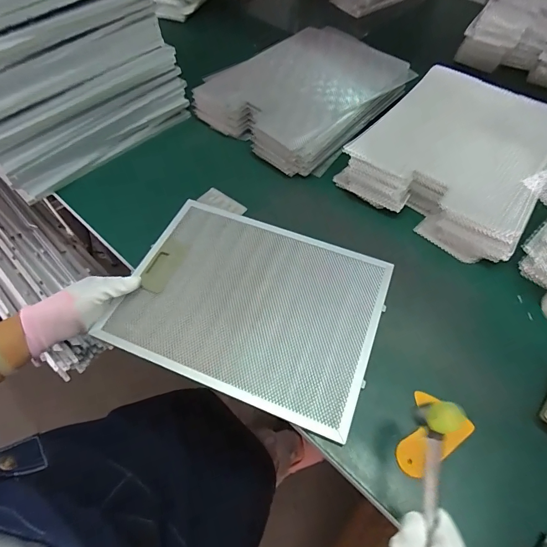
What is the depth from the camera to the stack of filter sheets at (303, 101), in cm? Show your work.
Edge pixels: (192, 104), (416, 74)
Real size across the view: about 43.3 cm
Size in the image = sqrt((416 - 192)^2 + (104 - 74)^2) = 226 px
Focal length: about 360 px
Distance from the camera = focal length * real size / size in the image = 360 * 43.3 / 226 = 69.0 cm
